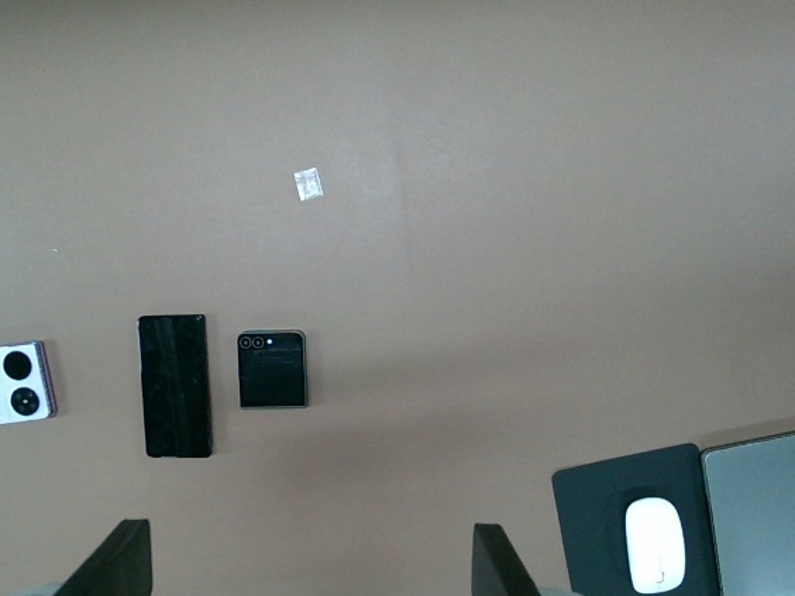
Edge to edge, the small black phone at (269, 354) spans 7.2 centimetres.
